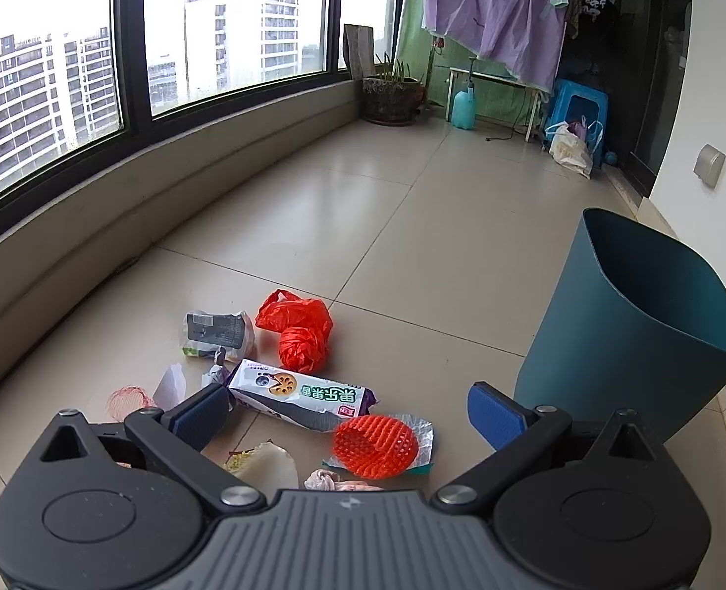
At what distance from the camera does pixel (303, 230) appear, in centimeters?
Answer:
82.6
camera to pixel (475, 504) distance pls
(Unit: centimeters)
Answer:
5.7
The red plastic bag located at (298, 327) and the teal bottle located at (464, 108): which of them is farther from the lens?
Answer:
teal bottle
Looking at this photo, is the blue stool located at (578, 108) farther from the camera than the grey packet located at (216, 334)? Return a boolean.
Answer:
True
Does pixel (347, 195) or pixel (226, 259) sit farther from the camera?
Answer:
pixel (347, 195)
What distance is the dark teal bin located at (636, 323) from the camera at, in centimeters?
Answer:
22.7
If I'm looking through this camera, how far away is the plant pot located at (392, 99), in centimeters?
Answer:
157.9
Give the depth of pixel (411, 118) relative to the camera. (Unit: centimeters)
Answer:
172.3
